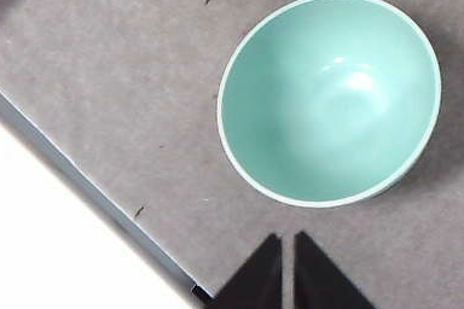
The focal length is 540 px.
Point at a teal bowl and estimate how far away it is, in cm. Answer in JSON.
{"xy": [328, 106], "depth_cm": 33.9}
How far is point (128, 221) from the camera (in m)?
0.363
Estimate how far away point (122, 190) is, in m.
0.371
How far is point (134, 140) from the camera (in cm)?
38.0
